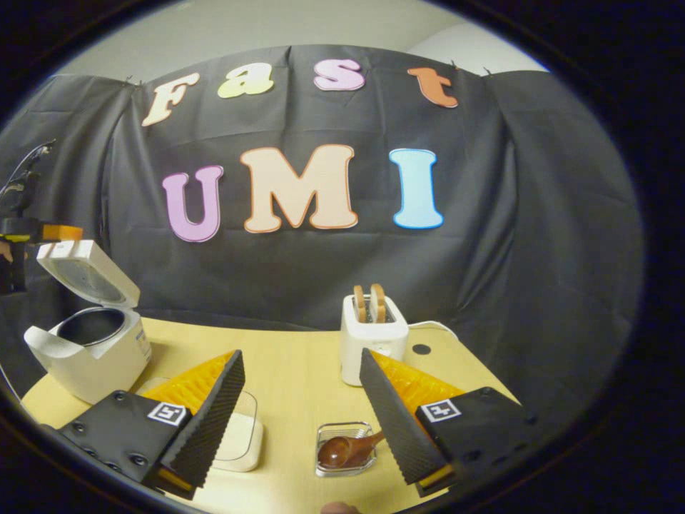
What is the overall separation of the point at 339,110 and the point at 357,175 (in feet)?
0.916

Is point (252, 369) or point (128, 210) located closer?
point (252, 369)

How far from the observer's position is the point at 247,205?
66.1cm

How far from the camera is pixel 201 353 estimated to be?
0.467 m

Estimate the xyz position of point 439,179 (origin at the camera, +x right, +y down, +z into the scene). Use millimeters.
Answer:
(340, -295, 691)

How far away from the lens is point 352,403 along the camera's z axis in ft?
1.233

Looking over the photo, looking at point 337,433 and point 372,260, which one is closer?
point 337,433

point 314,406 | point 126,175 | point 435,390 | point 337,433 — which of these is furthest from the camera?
point 126,175

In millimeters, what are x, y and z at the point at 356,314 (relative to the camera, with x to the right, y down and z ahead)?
(33, 142, 490)

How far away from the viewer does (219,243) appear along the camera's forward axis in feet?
2.252

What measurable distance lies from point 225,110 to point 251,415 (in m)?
1.003

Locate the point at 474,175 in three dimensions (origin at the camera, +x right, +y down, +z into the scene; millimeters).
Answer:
(491, -329, 676)

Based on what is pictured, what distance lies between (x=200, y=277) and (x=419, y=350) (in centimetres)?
78.0

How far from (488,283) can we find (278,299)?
0.802 meters

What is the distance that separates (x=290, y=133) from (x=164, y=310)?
92.0 cm

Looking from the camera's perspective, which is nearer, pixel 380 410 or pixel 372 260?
pixel 380 410

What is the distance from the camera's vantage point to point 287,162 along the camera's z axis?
0.640 metres

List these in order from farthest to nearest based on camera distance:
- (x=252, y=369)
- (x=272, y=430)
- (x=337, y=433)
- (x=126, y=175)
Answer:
1. (x=126, y=175)
2. (x=252, y=369)
3. (x=272, y=430)
4. (x=337, y=433)

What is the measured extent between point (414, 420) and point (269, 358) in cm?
53.6

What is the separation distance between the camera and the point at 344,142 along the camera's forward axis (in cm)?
64.9

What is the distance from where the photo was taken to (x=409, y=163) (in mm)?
676

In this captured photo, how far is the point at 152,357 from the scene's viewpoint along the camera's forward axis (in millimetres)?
384

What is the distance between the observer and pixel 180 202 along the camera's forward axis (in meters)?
0.635
